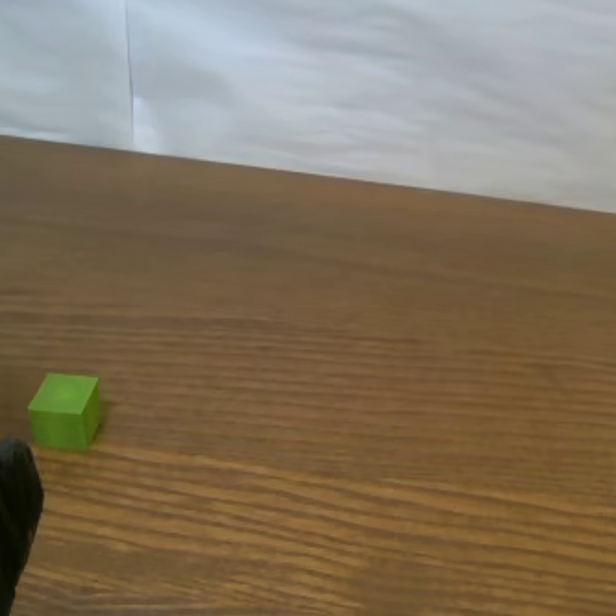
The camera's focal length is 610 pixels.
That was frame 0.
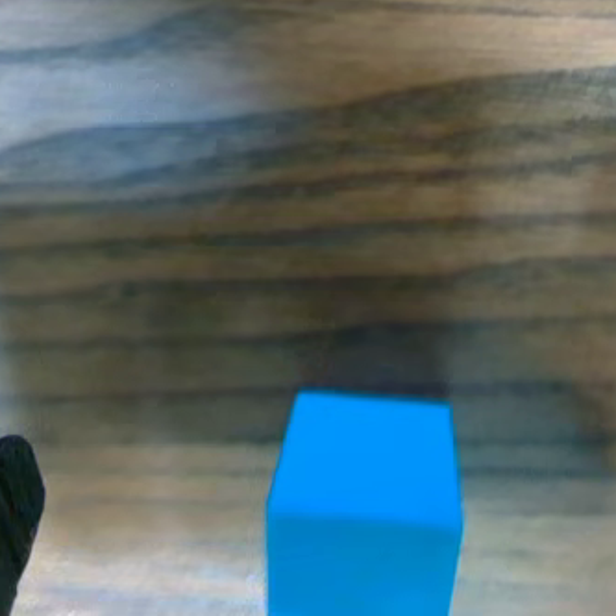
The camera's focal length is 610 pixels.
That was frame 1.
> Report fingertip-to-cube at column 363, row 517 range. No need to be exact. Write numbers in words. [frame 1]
two centimetres
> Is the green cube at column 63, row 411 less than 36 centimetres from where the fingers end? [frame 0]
yes
